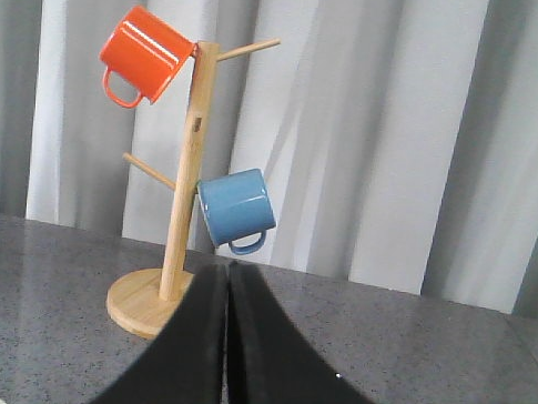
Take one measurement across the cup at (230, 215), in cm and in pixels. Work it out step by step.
Actual size ≈ 6.6 cm
Endpoints: (207, 221), (270, 205)
Size in the image = √((270 - 207)² + (221 - 205)²) = 65 px
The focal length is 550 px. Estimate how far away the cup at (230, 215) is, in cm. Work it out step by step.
Depth = focal length · actual size / size in the image = 550 · 6.6 / 65 = 55.8 cm
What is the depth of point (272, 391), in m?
0.069
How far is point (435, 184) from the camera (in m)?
0.675
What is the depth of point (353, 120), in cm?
69.6
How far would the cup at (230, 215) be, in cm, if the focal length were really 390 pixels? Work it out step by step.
Depth = focal length · actual size / size in the image = 390 · 6.6 / 65 = 39.6 cm
